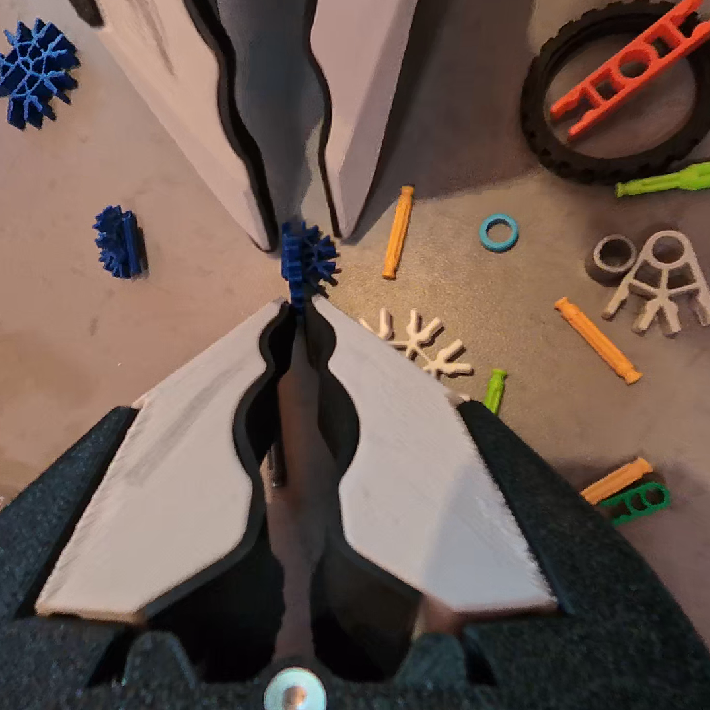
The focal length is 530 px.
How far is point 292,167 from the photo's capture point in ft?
0.522

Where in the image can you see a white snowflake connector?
(420, 345)

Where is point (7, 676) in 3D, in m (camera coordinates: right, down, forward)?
(-0.038, 0.034, 0.053)

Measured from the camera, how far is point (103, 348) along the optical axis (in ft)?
0.540

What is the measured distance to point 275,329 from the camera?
0.119 m

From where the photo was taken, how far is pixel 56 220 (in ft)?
0.570

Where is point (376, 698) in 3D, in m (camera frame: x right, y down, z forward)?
(0.001, 0.033, 0.052)

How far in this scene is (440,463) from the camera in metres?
0.085

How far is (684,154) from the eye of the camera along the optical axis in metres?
0.133

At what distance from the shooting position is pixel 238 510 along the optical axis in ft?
0.242

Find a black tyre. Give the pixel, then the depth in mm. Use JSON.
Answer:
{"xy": [537, 111], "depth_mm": 142}

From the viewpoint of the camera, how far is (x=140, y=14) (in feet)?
0.356
